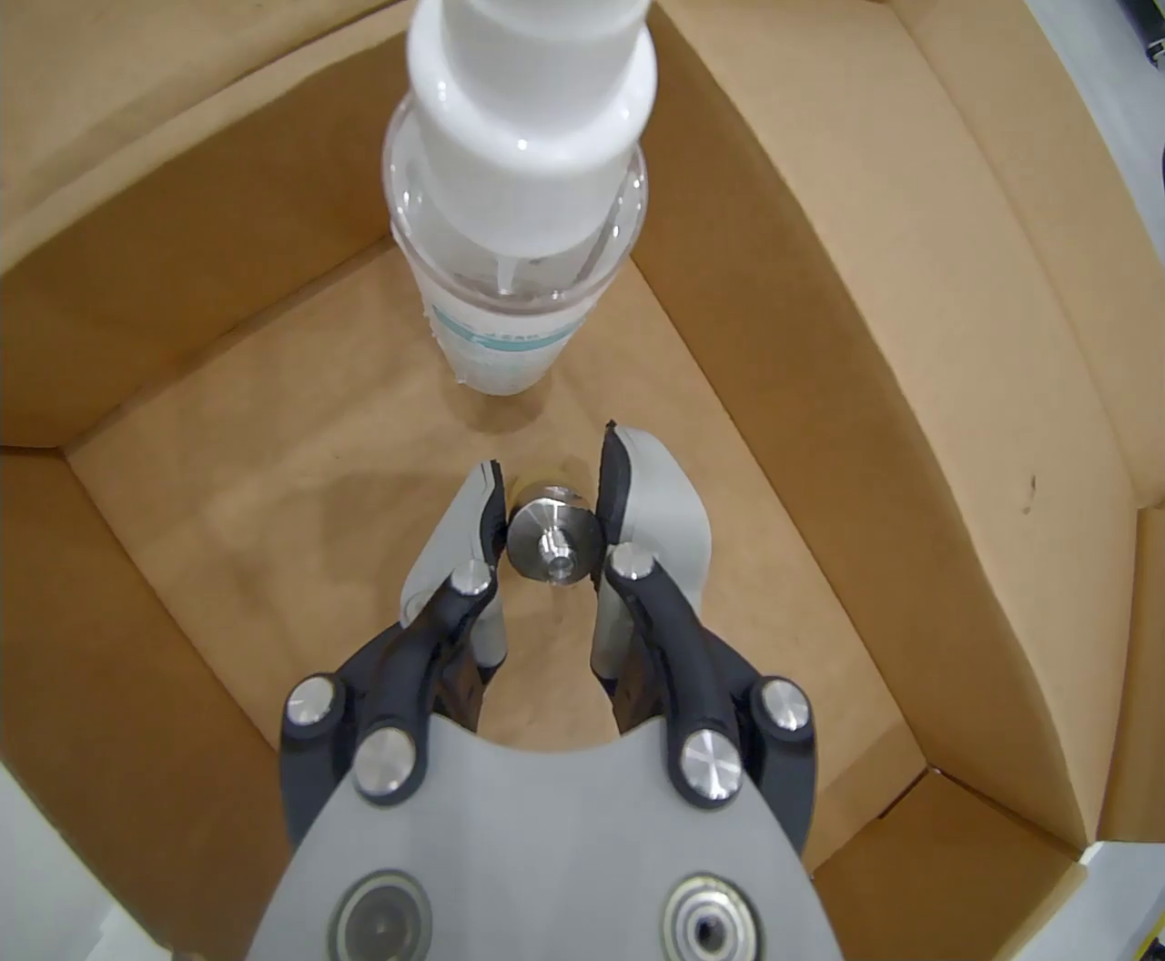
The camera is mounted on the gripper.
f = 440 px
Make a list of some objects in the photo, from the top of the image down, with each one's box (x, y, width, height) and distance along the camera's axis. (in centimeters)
1. brown cardboard box: [0, 0, 1136, 961]; 14.4 cm
2. clear plastic pump bottle: [382, 0, 274, 395]; 4.5 cm

